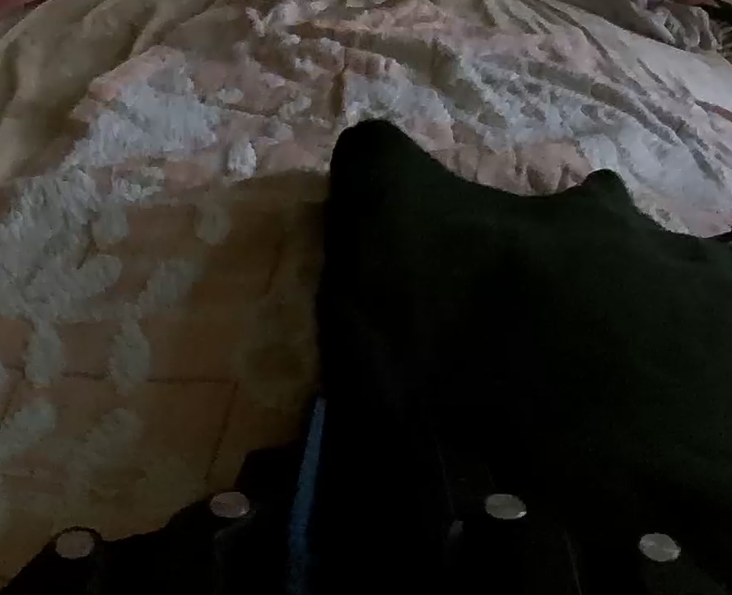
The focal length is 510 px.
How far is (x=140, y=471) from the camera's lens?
133 mm

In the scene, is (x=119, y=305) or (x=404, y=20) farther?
(x=404, y=20)

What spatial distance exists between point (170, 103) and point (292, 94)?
0.250 feet

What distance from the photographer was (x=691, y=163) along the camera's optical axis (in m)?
0.35

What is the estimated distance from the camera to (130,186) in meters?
0.20

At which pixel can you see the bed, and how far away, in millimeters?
(34, 290), 164 millimeters

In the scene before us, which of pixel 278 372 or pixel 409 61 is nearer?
pixel 278 372

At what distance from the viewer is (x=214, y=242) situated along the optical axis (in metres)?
0.19

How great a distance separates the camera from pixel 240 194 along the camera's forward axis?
206 millimetres

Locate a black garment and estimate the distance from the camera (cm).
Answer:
(611, 356), 14.7 cm

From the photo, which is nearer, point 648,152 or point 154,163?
point 154,163

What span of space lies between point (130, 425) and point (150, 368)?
0.02 metres

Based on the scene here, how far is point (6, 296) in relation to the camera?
0.16m

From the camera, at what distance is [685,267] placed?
20.0 cm

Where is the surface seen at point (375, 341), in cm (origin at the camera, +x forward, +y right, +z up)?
(13.7, 0.2, -1.2)

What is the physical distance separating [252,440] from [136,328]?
5.9 cm

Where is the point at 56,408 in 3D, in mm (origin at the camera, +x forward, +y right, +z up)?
(141, -101, -37)

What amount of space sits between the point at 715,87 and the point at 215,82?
2.550 ft

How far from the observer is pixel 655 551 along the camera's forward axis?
0.06 m
